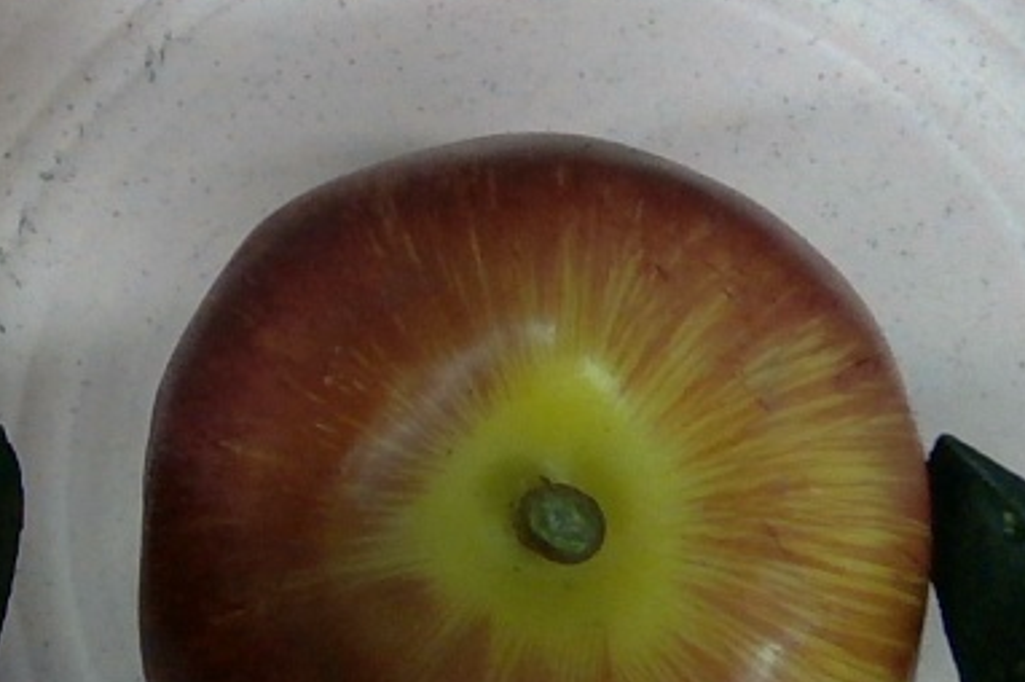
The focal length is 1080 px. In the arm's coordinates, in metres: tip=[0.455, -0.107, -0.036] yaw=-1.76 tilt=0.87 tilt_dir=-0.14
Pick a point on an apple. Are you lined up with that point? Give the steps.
Apple: pixel (535, 562)
Spot straight below the gripper: (465, 471)
Error right in the picture ≈ 0.005 m
Error up in the picture ≈ -0.009 m
Picture right, in the arm's axes = (cos(yaw), sin(yaw)) = (cos(-1.76), sin(-1.76)) = (-0.188, -0.982)
Picture up, in the arm's axes = (-sin(yaw), cos(yaw)) = (0.982, -0.188)
Move = error right × picture right + error up × picture up = 0.005 × (-0.188, -0.982) + (-0.009) × (0.982, -0.188) = (-0.010, -0.003) m
Target = tip + move = (0.455, -0.107) + (-0.010, -0.003) = (0.445, -0.110) m
Distance to move = √((-0.010)² + (-0.003)²) = 0.010 m
Lined up (within 0.02 m)? 0.010 < 0.02, so yes
